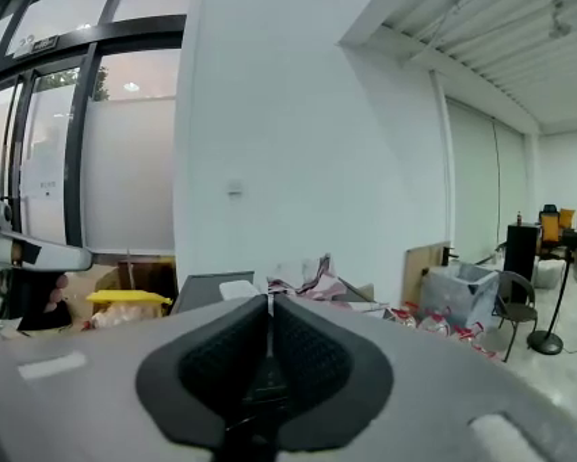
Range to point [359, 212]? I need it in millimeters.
around 1390 millimeters
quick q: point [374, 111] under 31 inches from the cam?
no
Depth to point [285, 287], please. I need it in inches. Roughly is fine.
around 21 inches
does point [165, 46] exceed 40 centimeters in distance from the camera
yes
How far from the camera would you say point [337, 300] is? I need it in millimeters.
around 567 millimeters
